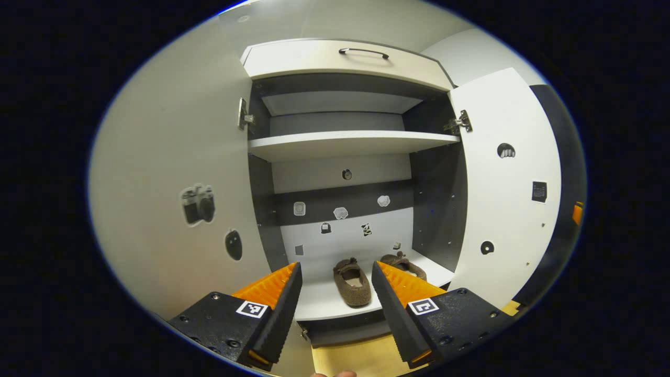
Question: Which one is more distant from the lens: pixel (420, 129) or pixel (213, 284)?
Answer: pixel (420, 129)

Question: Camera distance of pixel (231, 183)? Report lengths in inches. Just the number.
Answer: 7.9

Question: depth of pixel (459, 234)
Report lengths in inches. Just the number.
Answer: 15.0

